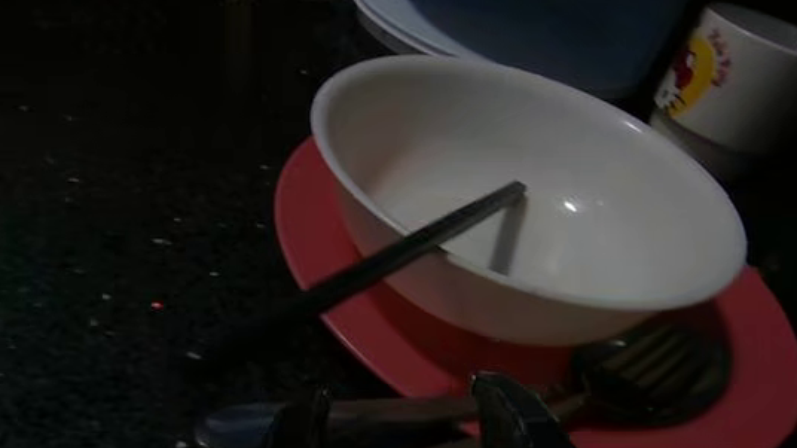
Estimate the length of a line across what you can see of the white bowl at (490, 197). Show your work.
True size: about 13.1 cm
Opposite edges: (313, 131), (724, 286)
Size in pixels = sqrt((724 - 313)^2 + (286 - 131)^2) = 439 px
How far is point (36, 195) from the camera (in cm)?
21.3
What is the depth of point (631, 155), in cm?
25.9
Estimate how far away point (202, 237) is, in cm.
21.7
